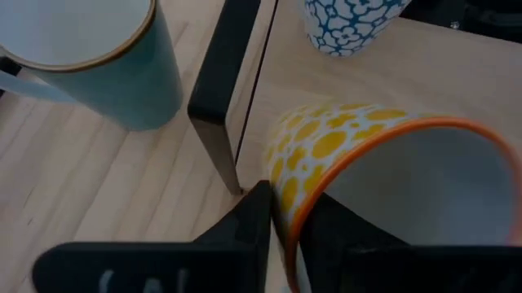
[request] Robot, how far forward along the gripper's axis is the blue mug at (91, 45) from your fingertips? (in cm) Answer in JSON.
[reply] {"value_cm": 6.3}
[request] Right or left: which way to slide the gripper toward the blue mug at (91, 45)? Answer in JSON.
[reply] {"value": "left"}
[request] image from the wrist: is it up or down to get on the blue mug at (91, 45)
Answer in JSON.
[reply] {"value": "up"}
